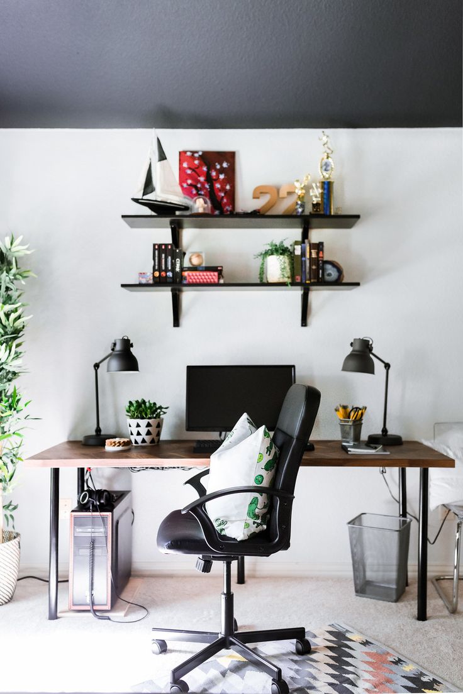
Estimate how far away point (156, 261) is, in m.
3.01
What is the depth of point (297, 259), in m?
3.04
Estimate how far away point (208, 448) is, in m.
2.77
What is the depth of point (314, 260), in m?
3.01
